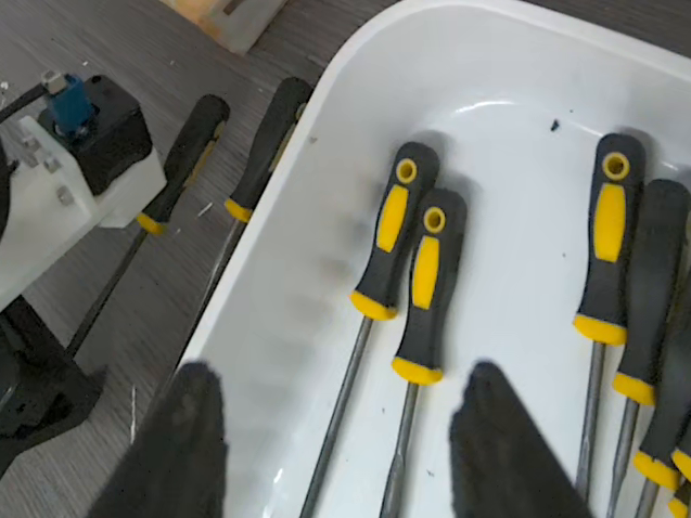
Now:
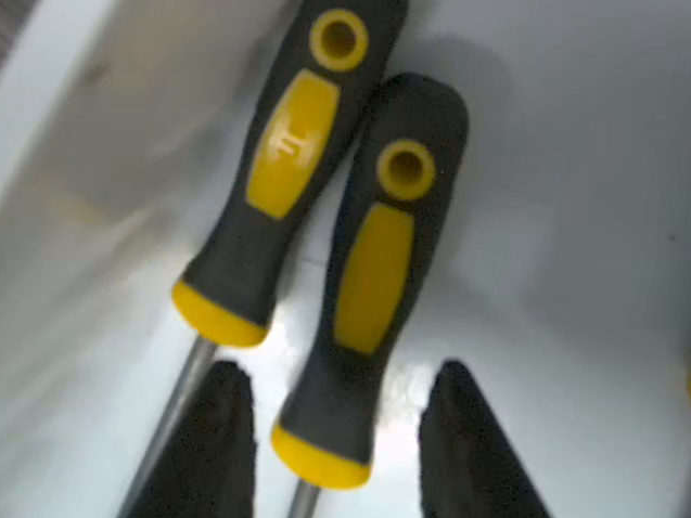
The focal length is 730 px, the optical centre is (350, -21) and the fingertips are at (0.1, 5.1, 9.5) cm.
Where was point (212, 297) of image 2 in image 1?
[369, 297]
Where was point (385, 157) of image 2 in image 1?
[426, 216]
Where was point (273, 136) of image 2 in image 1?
[384, 215]
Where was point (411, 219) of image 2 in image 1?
[439, 241]
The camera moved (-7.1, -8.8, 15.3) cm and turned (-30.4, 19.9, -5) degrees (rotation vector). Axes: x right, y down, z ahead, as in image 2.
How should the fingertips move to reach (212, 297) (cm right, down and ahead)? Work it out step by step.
In image 1: (369, 297)
Lens distortion: small
Without the rotation = (369, 297) rotated by (30.4, -19.9, 5) degrees = (99, -117)
Disparity in y = -117 - 297 = -414 px
Pixels from centre = -117 - (-21) = -96 px
Depth = (focal length * move down - pixels from centre * move ahead) / disparity = (730 * (-8.8) - (-96) * 15.3) / (-414) = (-6424 - (-1468.8)) / (-414) = -4955.2 / (-414) = 12.0 cm
Right of the camera ≈ -2.3 cm
Down from the camera ≈ 4.9 cm
From the fingertips = (right, down, depth) - fingertips = (-2.3, 4.9, 12.0) - (0.1, 5.1, 9.5) = (-2.4, -0.2, 2.5) cm
Between the fingers? no
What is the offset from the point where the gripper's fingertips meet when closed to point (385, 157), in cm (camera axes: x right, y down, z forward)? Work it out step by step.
In image 1: (426, 216)
Lens distortion: small
Without the rotation = (426, 216) rotated by (30.4, -19.9, 5) degrees = (160, -190)
Disparity in y = -190 - 157 = -347 px
Pixels from centre = -190 - (-21) = -169 px
Depth = (focal length * move down - pixels from centre * move ahead) / disparity = (730 * (-8.8) - (-169) * 15.3) / (-347) = (-6424 - (-2585.7)) / (-347) = -3838.3 / (-347) = 11.1 cm
Right of the camera ≈ 0.5 cm
Down from the camera ≈ 2.5 cm
From the fingertips = (right, down, depth) - fingertips = (0.5, 2.5, 11.1) - (0.1, 5.1, 9.5) = (0.4, -2.6, 1.6) cm
Between the fingers? no
